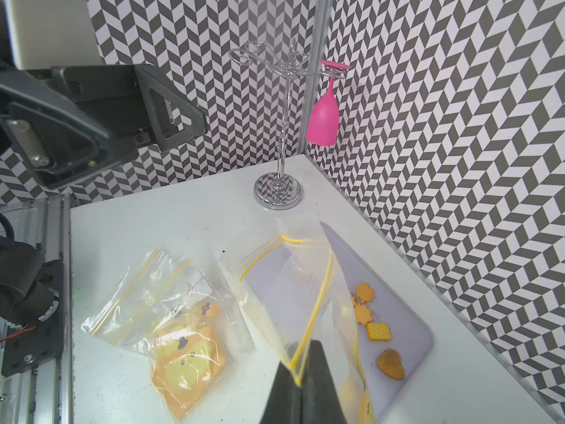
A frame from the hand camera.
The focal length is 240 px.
- the spot at (x=360, y=329) z-depth: 0.48 m
- nearer of the spot at (x=46, y=114) and the spot at (x=62, y=209): the spot at (x=46, y=114)
- farther item, the spot at (x=108, y=187) vs the spot at (x=10, y=375): the spot at (x=108, y=187)
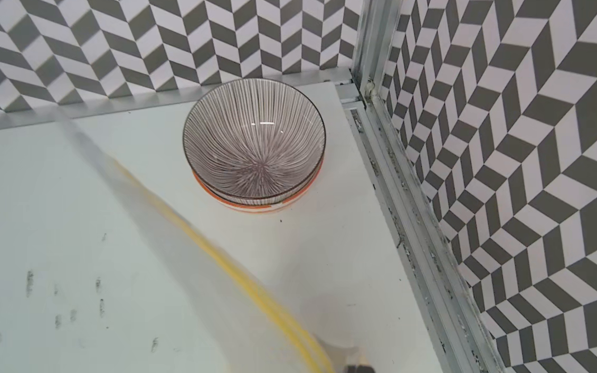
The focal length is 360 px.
- the spot at (x=478, y=161) z-depth: 0.30 m
- nearer of the spot at (x=438, y=368) and the spot at (x=66, y=59): the spot at (x=438, y=368)
- farther item, the spot at (x=38, y=129) vs the spot at (x=239, y=245): the spot at (x=38, y=129)
